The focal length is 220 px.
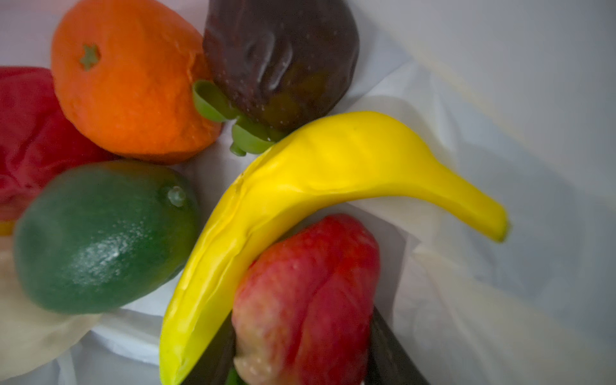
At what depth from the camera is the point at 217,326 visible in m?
0.087

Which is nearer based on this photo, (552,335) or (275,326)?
(275,326)

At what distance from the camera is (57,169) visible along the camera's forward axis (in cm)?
10.5

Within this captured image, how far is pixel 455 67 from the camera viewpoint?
9.9 centimetres

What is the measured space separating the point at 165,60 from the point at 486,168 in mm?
144

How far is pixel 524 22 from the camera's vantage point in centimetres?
9.3

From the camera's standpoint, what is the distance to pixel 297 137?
86 mm

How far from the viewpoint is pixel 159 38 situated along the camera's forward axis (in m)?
0.088

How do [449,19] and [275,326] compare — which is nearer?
[275,326]

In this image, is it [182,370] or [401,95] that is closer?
[182,370]

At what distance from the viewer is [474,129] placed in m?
0.097

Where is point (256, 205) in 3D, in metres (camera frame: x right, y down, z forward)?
(-0.018, 0.006, 0.085)

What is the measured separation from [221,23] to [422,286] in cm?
13.1

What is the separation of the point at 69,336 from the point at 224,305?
119 mm

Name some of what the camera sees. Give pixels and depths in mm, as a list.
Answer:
- pinkish-red fruit (310,283): 71 mm
- dark purple fruit (283,60): 71 mm

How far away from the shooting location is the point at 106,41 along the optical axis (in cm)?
8.5

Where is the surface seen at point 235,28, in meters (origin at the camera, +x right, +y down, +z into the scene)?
(-0.023, -0.051, 0.073)

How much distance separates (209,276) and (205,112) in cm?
6.5
